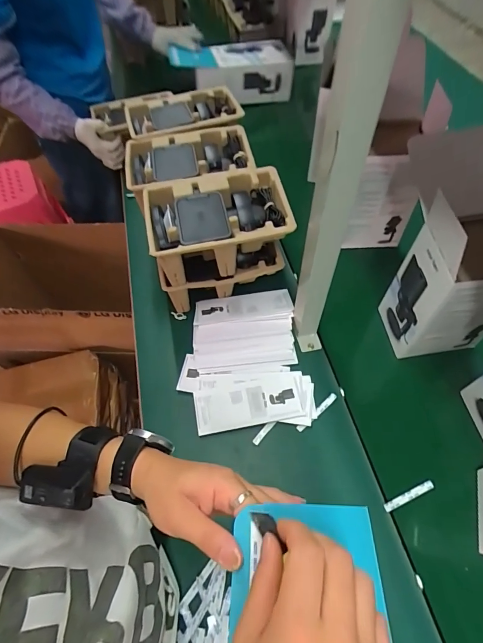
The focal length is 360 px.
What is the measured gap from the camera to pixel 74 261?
4.186ft

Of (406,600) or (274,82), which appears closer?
(406,600)

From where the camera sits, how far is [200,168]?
0.643 meters

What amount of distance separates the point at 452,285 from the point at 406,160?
277 mm

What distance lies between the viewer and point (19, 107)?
865mm

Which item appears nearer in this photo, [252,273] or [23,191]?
[252,273]

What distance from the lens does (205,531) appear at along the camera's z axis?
28.5 cm

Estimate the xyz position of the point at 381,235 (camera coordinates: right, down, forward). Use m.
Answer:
(0.310, -0.190, 0.800)

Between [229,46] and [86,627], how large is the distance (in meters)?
1.392

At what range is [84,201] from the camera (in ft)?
4.368

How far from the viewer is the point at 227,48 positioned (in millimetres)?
1130

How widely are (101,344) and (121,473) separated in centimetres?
79.5

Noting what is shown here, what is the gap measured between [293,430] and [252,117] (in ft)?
3.397

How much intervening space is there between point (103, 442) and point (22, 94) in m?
0.897

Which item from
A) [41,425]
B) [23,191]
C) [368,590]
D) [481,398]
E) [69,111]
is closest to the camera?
[368,590]

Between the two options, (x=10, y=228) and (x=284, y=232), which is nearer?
(x=284, y=232)

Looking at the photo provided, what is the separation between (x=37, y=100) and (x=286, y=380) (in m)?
0.875

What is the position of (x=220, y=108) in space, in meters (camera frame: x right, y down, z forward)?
(-0.043, -0.443, 0.750)

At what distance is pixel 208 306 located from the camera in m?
0.723

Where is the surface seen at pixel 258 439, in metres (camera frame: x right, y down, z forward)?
(0.029, 0.196, 0.602)

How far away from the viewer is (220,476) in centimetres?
30.4

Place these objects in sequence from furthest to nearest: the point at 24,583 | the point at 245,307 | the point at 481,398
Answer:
the point at 245,307
the point at 481,398
the point at 24,583

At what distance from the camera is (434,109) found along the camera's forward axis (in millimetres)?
645
